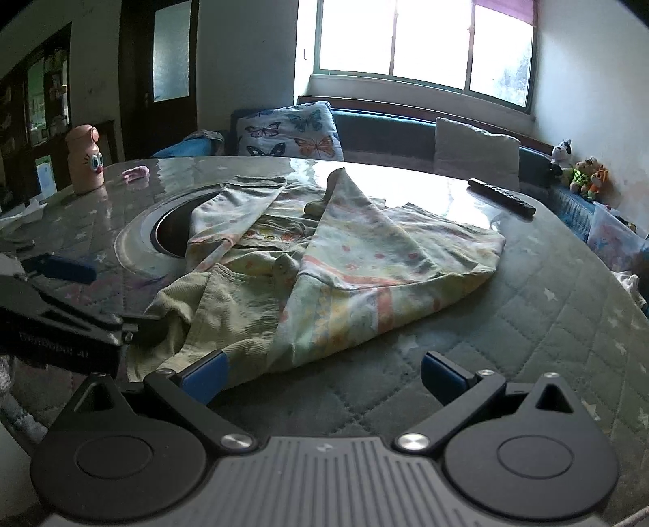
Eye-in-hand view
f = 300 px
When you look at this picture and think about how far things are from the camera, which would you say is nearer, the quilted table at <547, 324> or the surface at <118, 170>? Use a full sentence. The nearer to the camera, of the quilted table at <547, 324> and the surface at <118, 170>, is the quilted table at <547, 324>.
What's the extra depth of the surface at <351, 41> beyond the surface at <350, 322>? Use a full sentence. Behind the surface at <350, 322>, at a greater camera distance, sits the surface at <351, 41>, by 187.0 cm.
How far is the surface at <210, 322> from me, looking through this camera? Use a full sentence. Measured from the camera, the surface at <210, 322> is 20.0 cm away.
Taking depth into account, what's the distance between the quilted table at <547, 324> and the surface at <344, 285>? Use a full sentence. distance from the quilted table at <547, 324> to the surface at <344, 285> is roughly 20.2 cm
